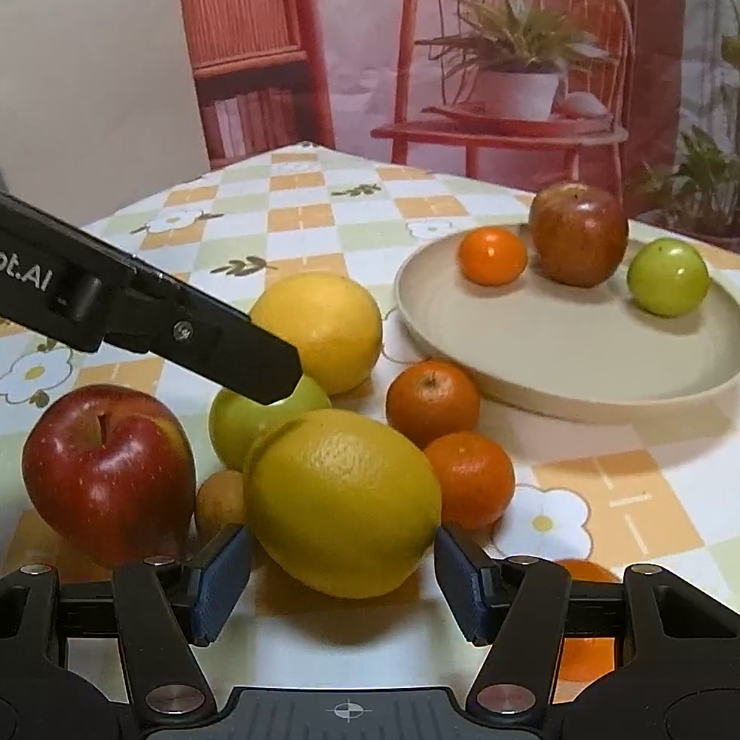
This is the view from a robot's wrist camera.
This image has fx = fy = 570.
Find the true width of the yellow fruit at [344, 503]. Answer in a sentence. The real width of the yellow fruit at [344, 503] is roughly 5.3 cm.
Which one's further back, the red apple at [105, 466] or the yellow fruit at [344, 503]? Answer in a sentence. Of the red apple at [105, 466] and the yellow fruit at [344, 503], the one sitting further away is the red apple.
Compute the norm of the vector from the red apple at [105, 466] to the plate at [541, 347]. Answer in a sentence. Taking depth into account, the red apple at [105, 466] and the plate at [541, 347] are 21.6 cm apart.
What's the distance to the plate at [541, 347] from the camera position? Answer in a sentence. The camera is separated from the plate at [541, 347] by 27.8 cm.
How far away from the viewer does the green apple at [667, 275] sit? Answer in a sentence. From the viewpoint of this photo, the green apple at [667, 275] is 26.8 cm away.
